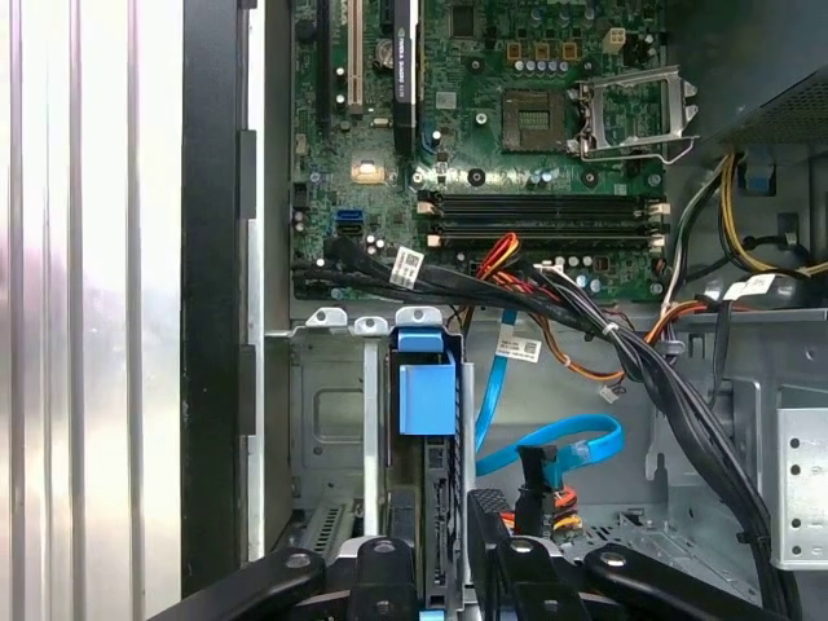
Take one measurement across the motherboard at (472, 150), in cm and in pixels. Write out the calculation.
Real size ≈ 22.5 cm
Endpoints: (293, 150), (642, 150)
Size in the image = 642 - 293 = 349 px
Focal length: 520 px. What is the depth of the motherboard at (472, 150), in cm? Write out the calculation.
Depth = focal length · real size / size in the image = 520 · 22.5 / 349 = 33.5 cm
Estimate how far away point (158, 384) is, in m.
0.349
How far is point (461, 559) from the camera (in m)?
0.199
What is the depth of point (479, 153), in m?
0.338
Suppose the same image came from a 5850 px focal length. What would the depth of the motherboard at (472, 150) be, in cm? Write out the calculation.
Depth = focal length · real size / size in the image = 5850 · 22.5 / 349 = 377.1 cm
